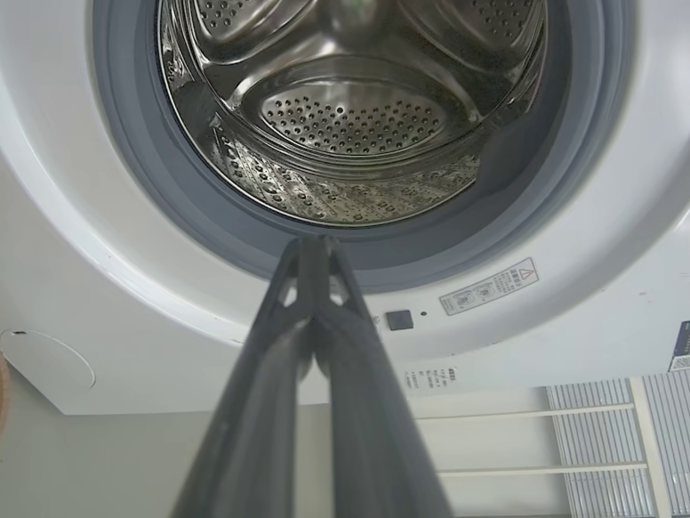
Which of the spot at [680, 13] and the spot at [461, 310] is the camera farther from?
The spot at [461, 310].

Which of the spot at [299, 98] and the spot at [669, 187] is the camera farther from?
The spot at [299, 98].

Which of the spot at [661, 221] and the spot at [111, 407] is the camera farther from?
The spot at [111, 407].

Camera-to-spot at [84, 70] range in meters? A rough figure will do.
Roughly 0.28 m.

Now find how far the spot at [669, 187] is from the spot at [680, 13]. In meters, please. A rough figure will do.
Roughly 0.11 m.

